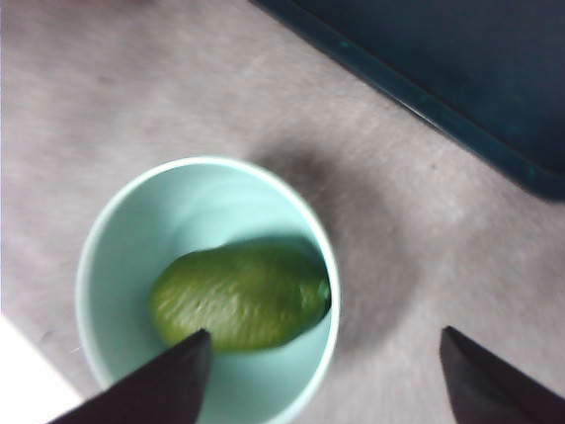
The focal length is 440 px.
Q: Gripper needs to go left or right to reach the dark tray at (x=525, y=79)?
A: Right
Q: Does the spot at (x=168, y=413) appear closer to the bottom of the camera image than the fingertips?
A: Yes
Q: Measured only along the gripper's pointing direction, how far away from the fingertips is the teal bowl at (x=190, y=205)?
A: ~4.2 in
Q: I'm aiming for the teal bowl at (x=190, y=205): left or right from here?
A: Left
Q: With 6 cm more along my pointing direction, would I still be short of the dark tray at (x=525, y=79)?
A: Yes
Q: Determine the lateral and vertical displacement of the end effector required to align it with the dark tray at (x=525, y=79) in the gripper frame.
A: Right 3.6 in, up 2.6 in
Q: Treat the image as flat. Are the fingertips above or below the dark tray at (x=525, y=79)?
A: Below
